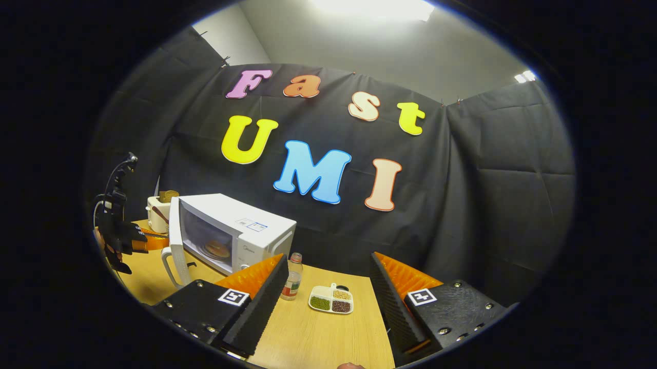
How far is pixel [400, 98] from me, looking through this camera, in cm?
Approx. 80.8cm
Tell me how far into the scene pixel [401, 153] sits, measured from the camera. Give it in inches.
Approx. 31.3in
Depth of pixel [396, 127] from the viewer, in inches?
Approx. 31.6in
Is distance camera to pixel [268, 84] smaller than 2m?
Yes
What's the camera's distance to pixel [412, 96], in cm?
Approx. 79.9cm
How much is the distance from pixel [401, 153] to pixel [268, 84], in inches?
Approx. 37.1in
